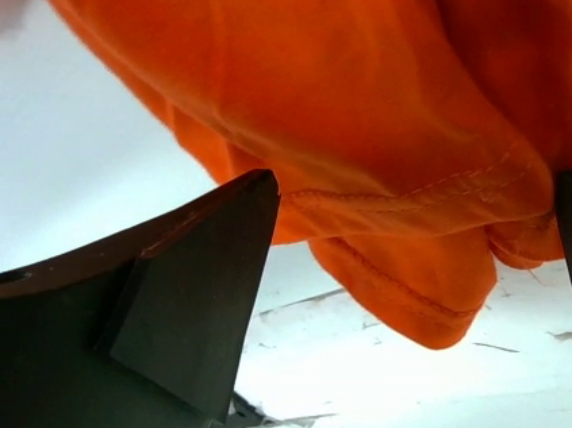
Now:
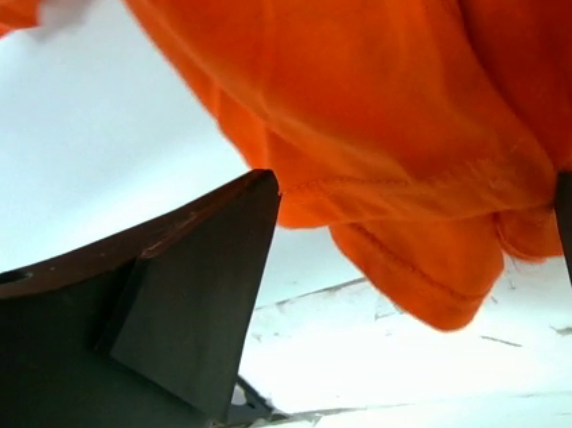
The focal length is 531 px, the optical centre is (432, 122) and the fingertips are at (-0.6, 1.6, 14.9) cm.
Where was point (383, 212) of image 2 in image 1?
[363, 228]
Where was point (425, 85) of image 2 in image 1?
[401, 92]
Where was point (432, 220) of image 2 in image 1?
[416, 236]
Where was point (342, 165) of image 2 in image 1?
[315, 179]
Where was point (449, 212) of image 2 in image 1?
[435, 228]
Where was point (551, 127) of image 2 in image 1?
[543, 131]
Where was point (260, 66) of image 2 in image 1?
[212, 77]
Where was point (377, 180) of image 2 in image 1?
[355, 195]
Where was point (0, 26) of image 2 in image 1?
out of view
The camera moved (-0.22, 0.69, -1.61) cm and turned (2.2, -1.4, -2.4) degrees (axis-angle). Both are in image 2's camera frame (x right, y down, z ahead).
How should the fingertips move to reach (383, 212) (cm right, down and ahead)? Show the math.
In image 1: (363, 228)
Lens distortion: small
With the camera's turn undone = (363, 228) rotated by (-2.2, 1.4, 2.4) degrees = (371, 246)
Shift in y = 246 - 212 = 34 px
Pixels from centre = 246 - 122 = 124 px
Depth = (focal length * move down - pixels from centre * move ahead) / shift = (531 * 0.69 - 124 * (-1.61)) / 34 = (366.39 - (-199.64)) / 34 = 566.03 / 34 = 16.6 cm
Right of the camera = (x - centre x) * depth / focal length = (383 - 432) * 16.6 / 531 = -1.5 cm
Down from the camera = (y - centre y) * depth / focal length = (212 - 122) * 16.6 / 531 = 2.8 cm
Offset = (right, down, depth) - fingertips = (-1.5, 2.8, 16.6) - (-0.6, 1.6, 14.9) = (-0.9, 1.2, 1.7) cm
Between the fingers? no
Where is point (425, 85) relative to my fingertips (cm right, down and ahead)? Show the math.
In image 1: (401, 92)
Lens distortion: small
With the camera's turn undone = (401, 92) rotated by (-2.2, 1.4, 2.4) degrees = (415, 111)
Shift in y = 111 - 85 = 26 px
Pixels from centre = 111 - 122 = -11 px
Depth = (focal length * move down - pixels from centre * move ahead) / shift = (531 * 0.69 - (-11) * (-1.61)) / 26 = (366.39 - 17.71) / 26 = 348.68 / 26 = 13.4 cm
Right of the camera = (x - centre x) * depth / focal length = (425 - 432) * 13.4 / 531 = -0.2 cm
Down from the camera = (y - centre y) * depth / focal length = (85 - 122) * 13.4 / 531 = -0.9 cm
Offset = (right, down, depth) - fingertips = (-0.2, -0.9, 13.4) - (-0.6, 1.6, 14.9) = (0.4, -2.5, -1.5) cm
Between the fingers? no
